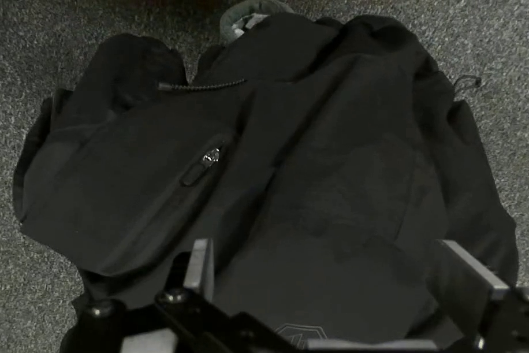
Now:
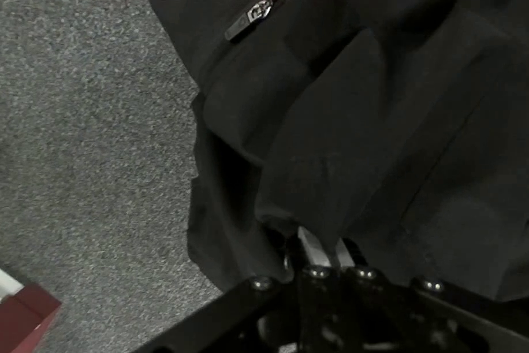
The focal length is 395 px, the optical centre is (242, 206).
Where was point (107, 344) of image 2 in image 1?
out of view
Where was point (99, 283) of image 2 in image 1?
out of view
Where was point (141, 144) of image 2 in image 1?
[16, 260]
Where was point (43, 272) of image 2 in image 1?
out of view
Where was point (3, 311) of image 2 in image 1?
out of view
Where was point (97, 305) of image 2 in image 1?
out of view
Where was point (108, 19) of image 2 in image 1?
out of view
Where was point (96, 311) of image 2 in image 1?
out of view
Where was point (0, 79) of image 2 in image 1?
out of view
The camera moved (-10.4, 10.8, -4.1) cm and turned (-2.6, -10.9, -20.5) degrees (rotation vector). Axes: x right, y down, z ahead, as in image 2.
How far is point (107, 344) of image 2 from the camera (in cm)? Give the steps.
Match in image 1: out of view, so can't triangulate
Depth: about 176.5 cm
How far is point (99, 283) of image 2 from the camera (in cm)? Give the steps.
Match in image 1: out of view, so can't triangulate
Depth: about 162.6 cm
